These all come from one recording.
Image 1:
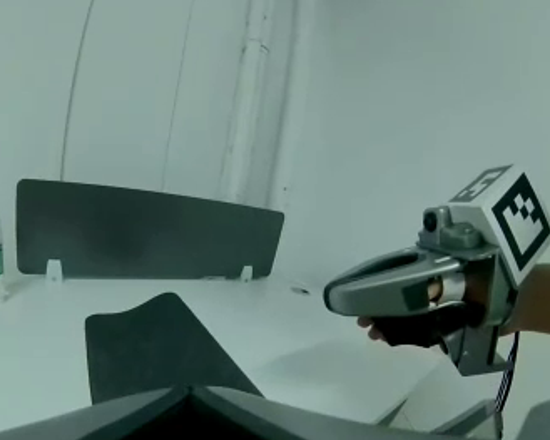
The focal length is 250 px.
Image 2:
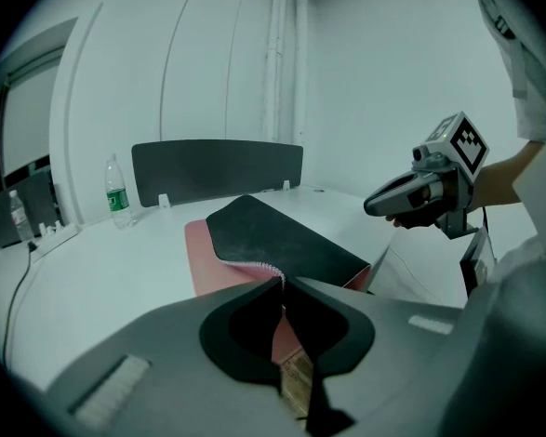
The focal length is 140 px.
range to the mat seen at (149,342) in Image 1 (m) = 0.338
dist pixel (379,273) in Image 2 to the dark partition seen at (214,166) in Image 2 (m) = 1.043
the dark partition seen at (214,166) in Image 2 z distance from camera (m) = 0.530
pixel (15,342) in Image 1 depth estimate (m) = 0.216
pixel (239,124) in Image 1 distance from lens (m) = 0.781
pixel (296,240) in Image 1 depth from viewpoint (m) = 1.115
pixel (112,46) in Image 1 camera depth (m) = 0.561
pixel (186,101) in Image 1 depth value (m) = 0.733
